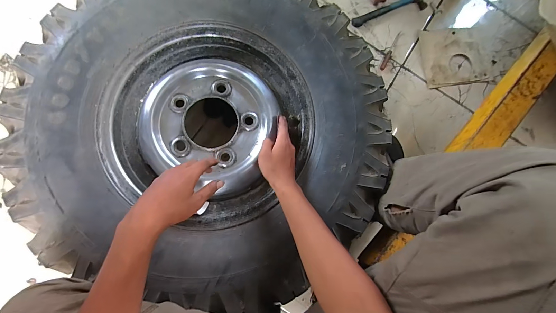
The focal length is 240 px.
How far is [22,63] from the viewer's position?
467 millimetres

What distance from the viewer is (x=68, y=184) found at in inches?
17.18

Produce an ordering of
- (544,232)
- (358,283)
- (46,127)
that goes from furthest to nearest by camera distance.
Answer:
1. (46,127)
2. (358,283)
3. (544,232)

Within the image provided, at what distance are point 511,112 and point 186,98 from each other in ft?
2.510

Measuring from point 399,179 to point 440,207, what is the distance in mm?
147

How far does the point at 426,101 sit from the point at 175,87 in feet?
2.371

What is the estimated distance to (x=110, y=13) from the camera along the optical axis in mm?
477

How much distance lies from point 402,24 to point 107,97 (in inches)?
33.29

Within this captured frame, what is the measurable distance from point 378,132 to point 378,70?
331mm

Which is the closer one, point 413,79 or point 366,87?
point 366,87

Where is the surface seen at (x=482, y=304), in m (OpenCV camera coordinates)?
(0.204, 0.147, 0.242)

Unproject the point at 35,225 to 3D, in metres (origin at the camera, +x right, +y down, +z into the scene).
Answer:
(-0.437, 0.124, 0.438)

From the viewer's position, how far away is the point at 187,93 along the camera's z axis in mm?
536

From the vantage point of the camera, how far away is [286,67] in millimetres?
545

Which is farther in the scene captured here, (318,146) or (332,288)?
(318,146)

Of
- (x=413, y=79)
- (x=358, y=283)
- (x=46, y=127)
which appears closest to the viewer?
(x=358, y=283)

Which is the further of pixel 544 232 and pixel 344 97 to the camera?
pixel 344 97

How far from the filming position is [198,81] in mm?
536

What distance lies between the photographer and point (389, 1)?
0.761 m

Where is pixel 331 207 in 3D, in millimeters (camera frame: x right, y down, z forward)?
(105, 101, 475)

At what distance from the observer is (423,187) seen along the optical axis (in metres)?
0.379

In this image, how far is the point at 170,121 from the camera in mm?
525

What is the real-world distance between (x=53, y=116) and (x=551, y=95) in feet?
4.278
